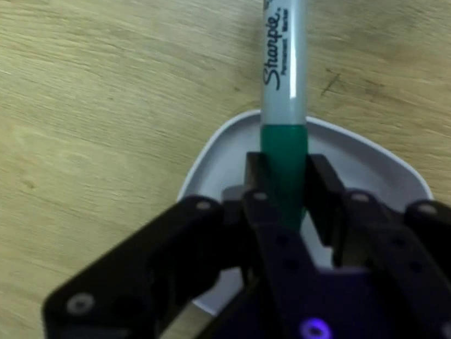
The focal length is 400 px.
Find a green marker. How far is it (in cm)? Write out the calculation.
Position in the image: (284, 100)
Edge pixels: (262, 87), (305, 87)
Size in pixels = 305 − 262 = 43 px
True size ≈ 1.7 cm
Depth = focal length × true size ÷ size in pixels = 400 × 1.7 ÷ 43 = 15.8 cm
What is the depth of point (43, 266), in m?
0.393
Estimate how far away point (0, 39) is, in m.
0.336
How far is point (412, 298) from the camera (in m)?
0.079
